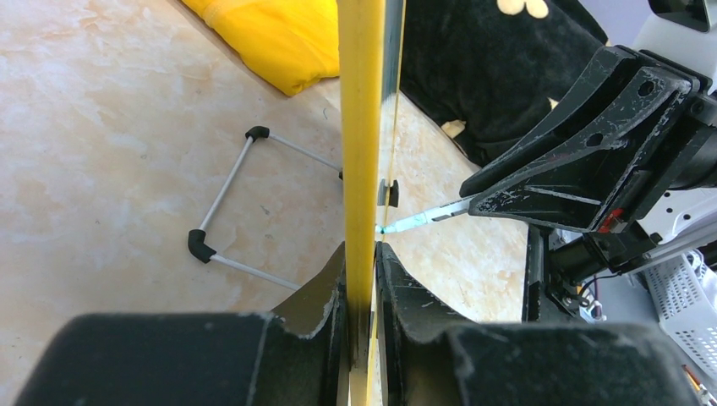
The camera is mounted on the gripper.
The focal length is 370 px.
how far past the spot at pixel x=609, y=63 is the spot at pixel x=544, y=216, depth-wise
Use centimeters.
By about 3.2 cm.
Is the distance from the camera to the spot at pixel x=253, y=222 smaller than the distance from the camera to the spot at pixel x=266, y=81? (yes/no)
Yes.
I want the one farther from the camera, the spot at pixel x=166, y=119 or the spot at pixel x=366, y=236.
The spot at pixel x=166, y=119, I'd say.
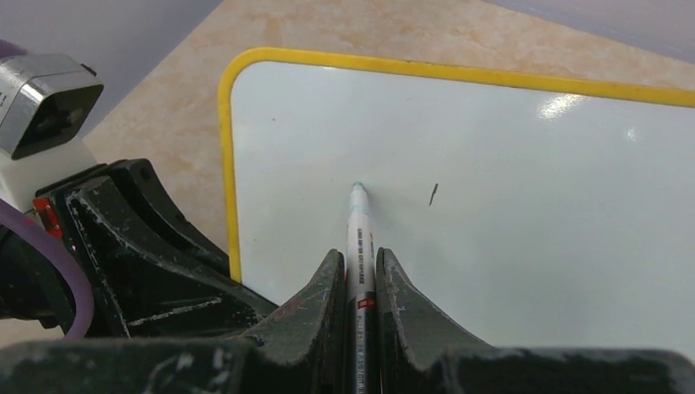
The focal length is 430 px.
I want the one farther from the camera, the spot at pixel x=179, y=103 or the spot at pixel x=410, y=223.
The spot at pixel x=179, y=103, I'd say.
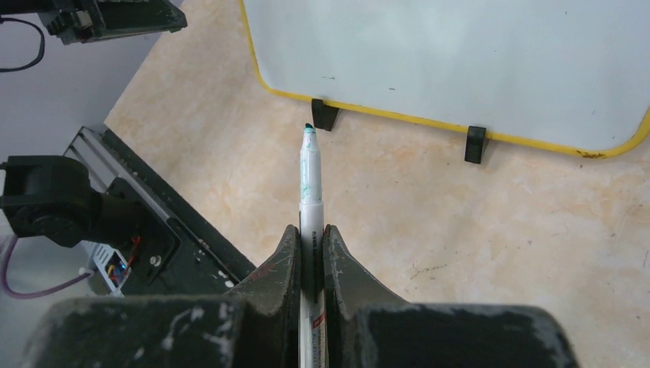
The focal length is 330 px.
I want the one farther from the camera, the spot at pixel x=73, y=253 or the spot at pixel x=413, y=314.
The spot at pixel x=73, y=253, I'd say.
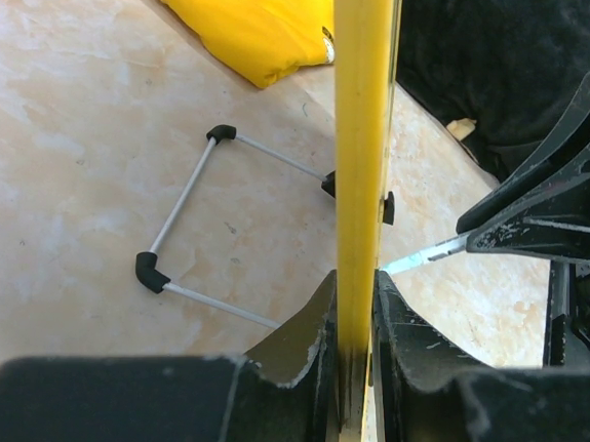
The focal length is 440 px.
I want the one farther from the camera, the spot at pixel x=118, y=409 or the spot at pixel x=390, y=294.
The spot at pixel x=390, y=294, I'd say.
